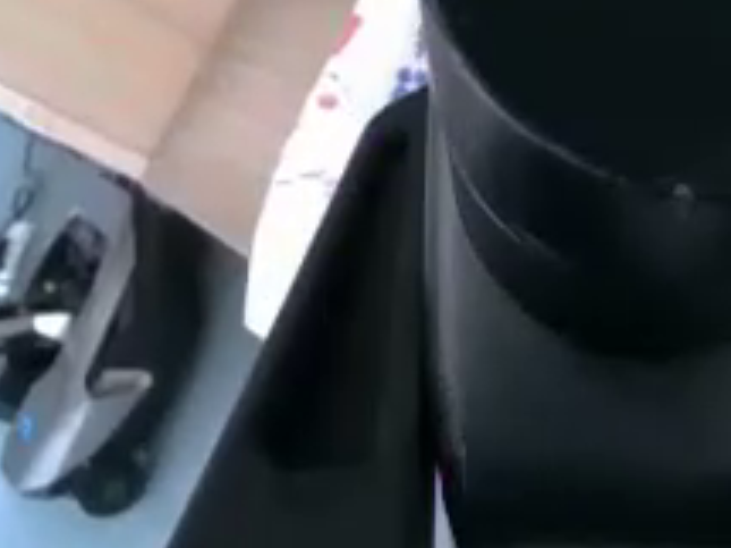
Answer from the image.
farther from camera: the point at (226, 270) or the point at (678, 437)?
point at (226, 270)
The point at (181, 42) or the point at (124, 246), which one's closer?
point at (181, 42)
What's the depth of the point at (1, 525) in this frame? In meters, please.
2.67
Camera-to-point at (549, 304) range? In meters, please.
0.08
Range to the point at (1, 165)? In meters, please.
3.34
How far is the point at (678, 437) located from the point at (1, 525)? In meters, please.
2.77
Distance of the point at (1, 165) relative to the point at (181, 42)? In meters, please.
2.45
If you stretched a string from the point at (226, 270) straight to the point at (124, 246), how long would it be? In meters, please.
0.22
